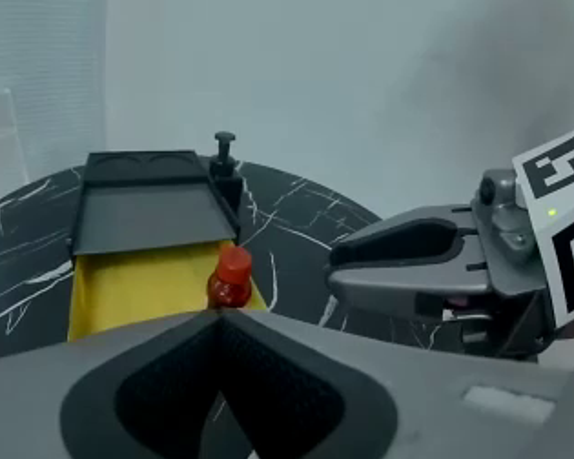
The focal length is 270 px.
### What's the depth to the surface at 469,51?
45.7 centimeters

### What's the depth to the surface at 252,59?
73.6 centimeters

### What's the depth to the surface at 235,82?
80.5 centimeters

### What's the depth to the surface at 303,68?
66.6 centimeters

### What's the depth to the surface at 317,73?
65.2 centimeters

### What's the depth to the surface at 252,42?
71.2 centimeters

